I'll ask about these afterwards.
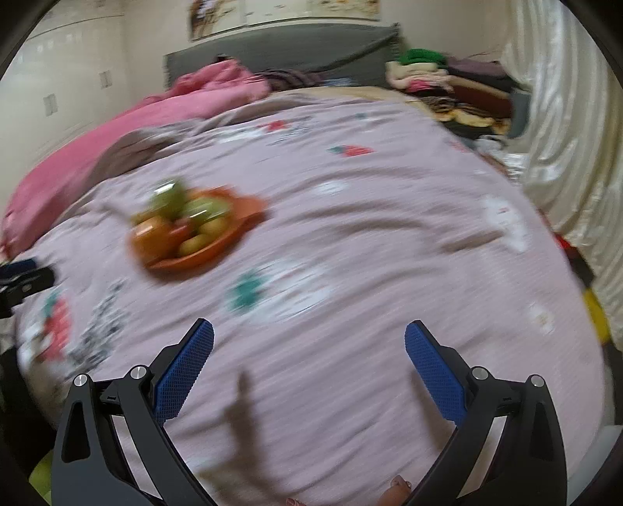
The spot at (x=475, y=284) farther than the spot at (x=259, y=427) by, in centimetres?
6.2cm.

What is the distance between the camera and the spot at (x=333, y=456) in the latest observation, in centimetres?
9.3cm.

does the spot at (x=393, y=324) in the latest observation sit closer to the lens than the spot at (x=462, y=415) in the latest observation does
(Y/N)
N.

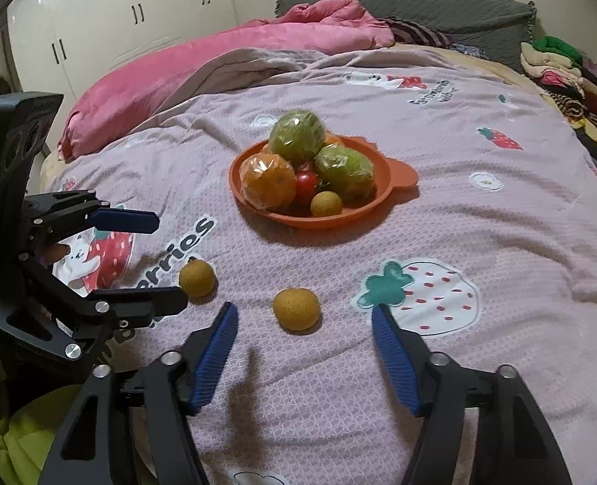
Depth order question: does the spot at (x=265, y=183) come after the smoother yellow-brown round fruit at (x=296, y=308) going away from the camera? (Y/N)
Y.

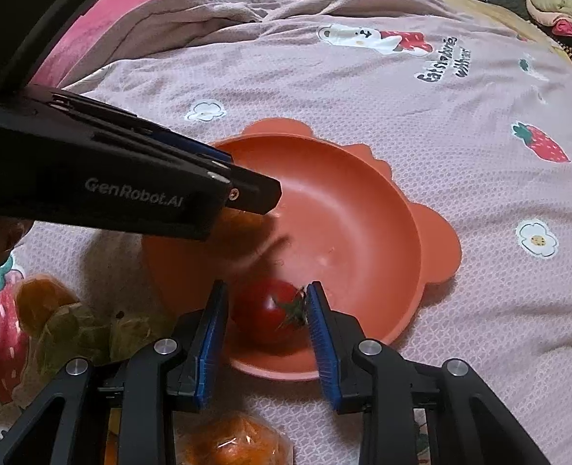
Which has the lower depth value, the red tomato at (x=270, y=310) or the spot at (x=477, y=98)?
The red tomato at (x=270, y=310).

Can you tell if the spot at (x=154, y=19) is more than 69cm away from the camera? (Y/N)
N.

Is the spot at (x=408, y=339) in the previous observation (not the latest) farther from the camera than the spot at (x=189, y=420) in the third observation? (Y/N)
N.

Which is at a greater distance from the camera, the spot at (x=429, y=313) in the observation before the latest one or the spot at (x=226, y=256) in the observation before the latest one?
The spot at (x=226, y=256) in the observation before the latest one.

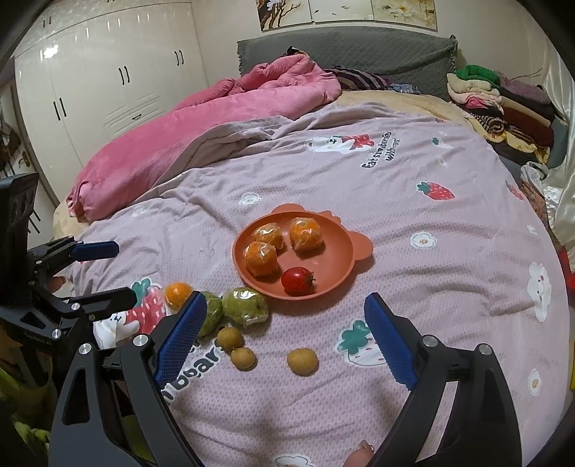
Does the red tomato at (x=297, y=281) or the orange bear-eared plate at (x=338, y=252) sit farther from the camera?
The orange bear-eared plate.

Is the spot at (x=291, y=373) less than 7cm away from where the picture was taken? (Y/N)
N.

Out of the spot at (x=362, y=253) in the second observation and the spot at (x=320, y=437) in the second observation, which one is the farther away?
The spot at (x=362, y=253) in the second observation.

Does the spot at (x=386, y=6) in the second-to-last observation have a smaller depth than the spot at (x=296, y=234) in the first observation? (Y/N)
N.

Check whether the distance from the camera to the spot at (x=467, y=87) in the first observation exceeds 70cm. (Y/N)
Y.

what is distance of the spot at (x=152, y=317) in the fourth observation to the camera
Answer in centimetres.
23.4cm.

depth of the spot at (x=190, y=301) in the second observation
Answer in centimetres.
16.6cm.

